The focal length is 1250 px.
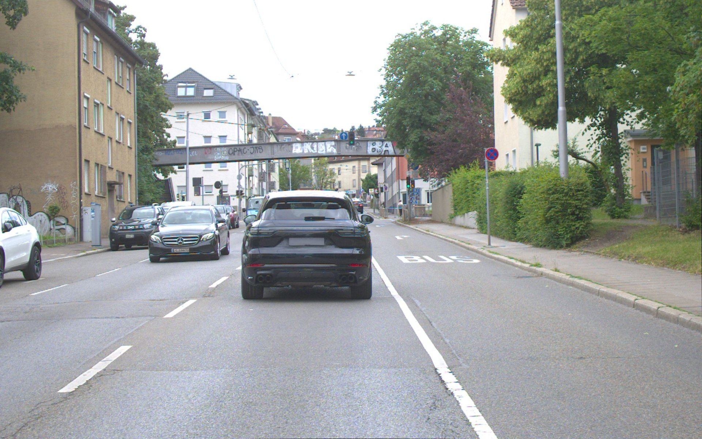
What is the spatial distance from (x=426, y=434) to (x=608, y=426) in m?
1.27

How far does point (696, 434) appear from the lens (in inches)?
322

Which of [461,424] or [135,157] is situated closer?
[461,424]

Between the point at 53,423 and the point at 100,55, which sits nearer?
the point at 53,423

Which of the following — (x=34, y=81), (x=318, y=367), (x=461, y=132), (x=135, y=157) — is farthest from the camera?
(x=461, y=132)

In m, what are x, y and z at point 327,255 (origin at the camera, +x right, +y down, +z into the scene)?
(-0.30, 0.56, 17.70)

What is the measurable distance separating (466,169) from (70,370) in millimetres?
57237

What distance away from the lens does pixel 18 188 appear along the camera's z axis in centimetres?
5197

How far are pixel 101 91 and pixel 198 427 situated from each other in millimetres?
47593

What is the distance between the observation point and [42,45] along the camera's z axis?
5202cm

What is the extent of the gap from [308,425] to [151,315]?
843 cm

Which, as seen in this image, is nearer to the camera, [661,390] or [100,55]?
[661,390]

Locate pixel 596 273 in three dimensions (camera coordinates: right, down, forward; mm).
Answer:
(4514, 1064, 22783)

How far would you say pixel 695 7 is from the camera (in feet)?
123

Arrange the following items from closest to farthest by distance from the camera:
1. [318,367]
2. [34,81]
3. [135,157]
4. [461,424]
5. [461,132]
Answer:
[461,424] < [318,367] < [34,81] < [135,157] < [461,132]

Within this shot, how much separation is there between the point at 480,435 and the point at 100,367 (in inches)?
184

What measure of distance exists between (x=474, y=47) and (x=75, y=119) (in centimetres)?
3178

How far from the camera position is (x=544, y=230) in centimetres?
3557

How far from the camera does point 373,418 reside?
894 centimetres

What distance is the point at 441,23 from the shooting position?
7770 cm

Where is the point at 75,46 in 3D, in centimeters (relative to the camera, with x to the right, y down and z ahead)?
(-1133, -695, 5205)

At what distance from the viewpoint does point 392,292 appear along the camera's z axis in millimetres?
20465

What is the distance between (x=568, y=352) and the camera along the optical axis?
12367 mm
